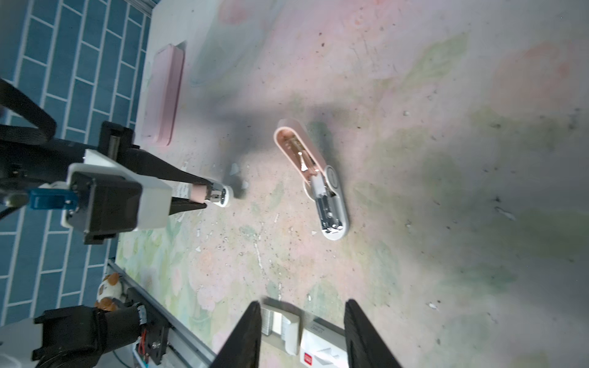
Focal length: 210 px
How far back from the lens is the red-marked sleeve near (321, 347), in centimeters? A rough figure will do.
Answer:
19 cm
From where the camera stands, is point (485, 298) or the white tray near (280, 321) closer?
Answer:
Point (485, 298)
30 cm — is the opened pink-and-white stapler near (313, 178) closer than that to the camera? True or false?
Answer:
True
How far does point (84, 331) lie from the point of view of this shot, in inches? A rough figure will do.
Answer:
12 in
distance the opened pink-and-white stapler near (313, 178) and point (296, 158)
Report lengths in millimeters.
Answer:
26 mm
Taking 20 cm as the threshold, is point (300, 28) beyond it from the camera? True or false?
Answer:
True
